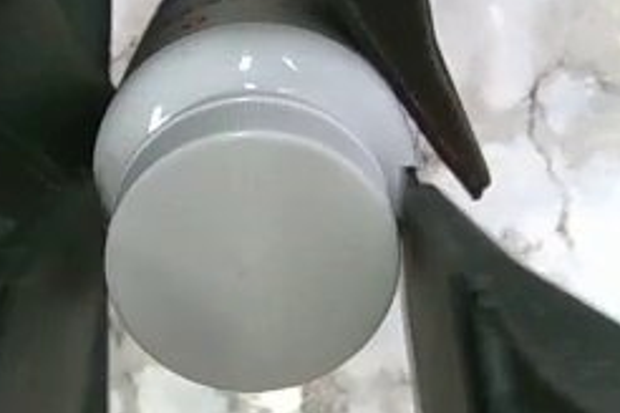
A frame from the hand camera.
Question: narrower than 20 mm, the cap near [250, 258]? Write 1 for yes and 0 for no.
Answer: 0

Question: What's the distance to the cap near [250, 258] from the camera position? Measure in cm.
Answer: 13 cm

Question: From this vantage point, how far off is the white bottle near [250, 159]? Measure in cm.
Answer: 13 cm

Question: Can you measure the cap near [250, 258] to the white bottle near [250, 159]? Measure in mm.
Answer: 14 mm

